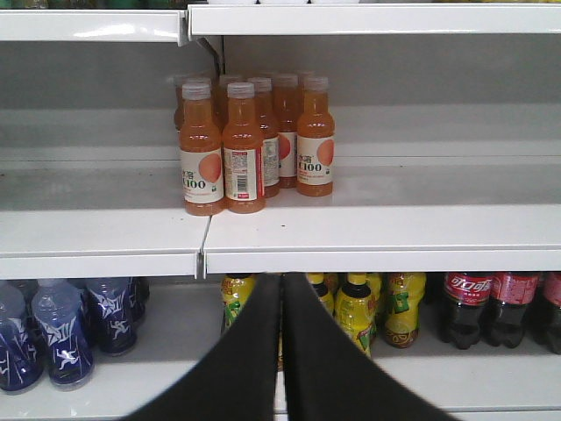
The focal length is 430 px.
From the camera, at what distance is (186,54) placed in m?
0.812

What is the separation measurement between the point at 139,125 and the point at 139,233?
0.312 meters

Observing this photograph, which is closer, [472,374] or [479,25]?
[479,25]

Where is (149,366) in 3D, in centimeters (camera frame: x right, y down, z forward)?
(-23.3, 30.6, 79.2)

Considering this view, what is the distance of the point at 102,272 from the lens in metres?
0.578

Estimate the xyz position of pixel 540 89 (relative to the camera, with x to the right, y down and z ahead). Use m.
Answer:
(0.505, -0.209, 0.843)

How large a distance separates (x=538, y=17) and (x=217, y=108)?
16.71 inches

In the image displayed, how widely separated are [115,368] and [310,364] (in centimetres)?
82.0

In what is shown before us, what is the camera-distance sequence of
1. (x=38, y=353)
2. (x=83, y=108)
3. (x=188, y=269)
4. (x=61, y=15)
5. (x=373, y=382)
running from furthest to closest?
(x=83, y=108) > (x=38, y=353) > (x=188, y=269) > (x=61, y=15) > (x=373, y=382)

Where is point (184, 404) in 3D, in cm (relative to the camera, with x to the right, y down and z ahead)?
(-1.3, 2.9, 6.1)

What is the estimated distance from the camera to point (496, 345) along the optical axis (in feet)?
2.703

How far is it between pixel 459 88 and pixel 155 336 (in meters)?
0.765

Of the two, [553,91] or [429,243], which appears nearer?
[429,243]

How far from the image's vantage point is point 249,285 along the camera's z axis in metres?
0.746

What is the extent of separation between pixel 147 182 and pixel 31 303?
0.274 meters

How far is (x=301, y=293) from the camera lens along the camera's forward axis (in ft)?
0.338

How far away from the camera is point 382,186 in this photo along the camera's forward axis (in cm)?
79.0

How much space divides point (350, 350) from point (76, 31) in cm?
48.9

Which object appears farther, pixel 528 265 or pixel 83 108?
pixel 83 108

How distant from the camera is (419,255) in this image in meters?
0.584

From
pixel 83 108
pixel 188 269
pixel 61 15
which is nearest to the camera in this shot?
pixel 61 15

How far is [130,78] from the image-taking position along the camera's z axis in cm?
82.6

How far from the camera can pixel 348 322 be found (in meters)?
0.708
